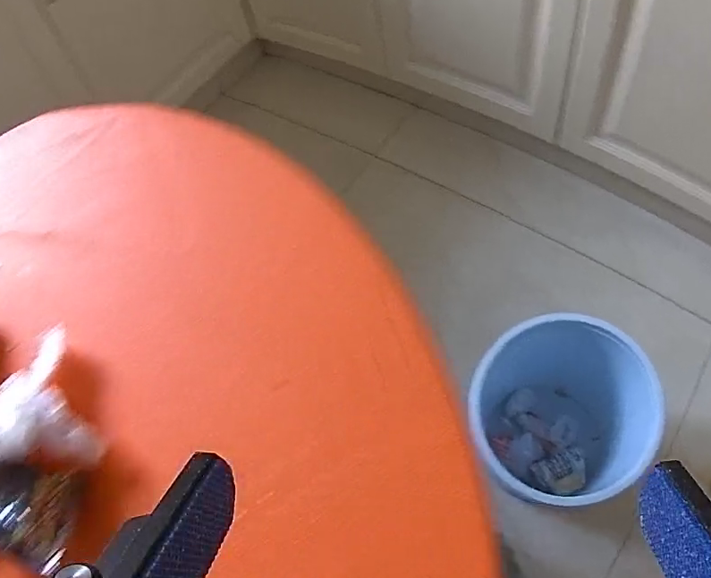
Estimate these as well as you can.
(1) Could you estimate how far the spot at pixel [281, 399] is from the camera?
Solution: 22.7 centimetres
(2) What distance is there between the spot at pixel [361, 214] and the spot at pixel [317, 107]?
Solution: 33.7 centimetres
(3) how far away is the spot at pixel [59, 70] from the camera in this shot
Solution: 90.4 centimetres
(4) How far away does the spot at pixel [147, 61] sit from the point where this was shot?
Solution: 108.0 centimetres
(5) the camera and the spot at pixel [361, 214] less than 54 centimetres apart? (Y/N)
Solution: N
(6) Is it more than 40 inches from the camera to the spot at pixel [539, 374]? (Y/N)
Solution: N
